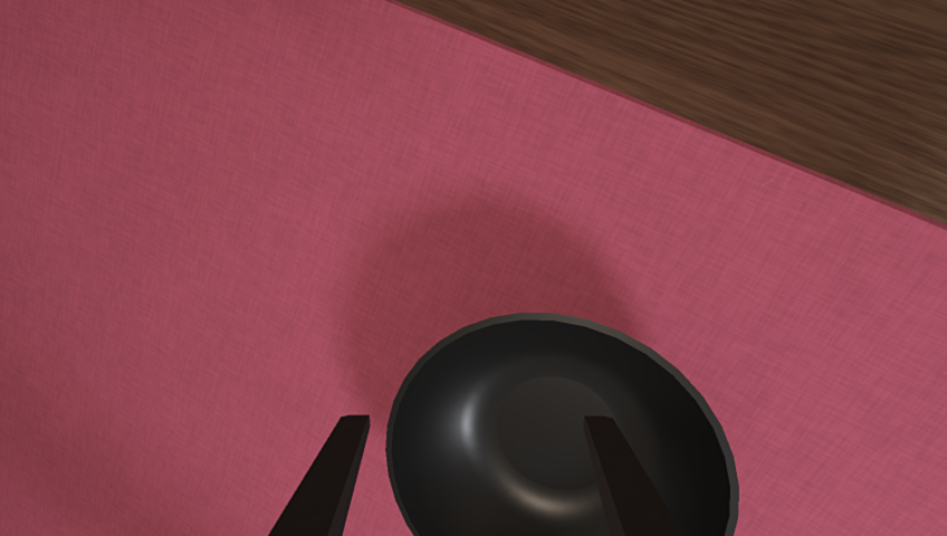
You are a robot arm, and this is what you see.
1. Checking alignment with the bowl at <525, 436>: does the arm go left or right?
Right.
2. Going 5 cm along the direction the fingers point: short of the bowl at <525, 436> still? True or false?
True.
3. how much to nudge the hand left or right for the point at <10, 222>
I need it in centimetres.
Left by 30.4 cm.
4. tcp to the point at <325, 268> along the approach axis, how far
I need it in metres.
0.135 m.
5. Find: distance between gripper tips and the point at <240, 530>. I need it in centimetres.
27.3 cm.
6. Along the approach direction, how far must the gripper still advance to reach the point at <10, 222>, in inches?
7.9 in.
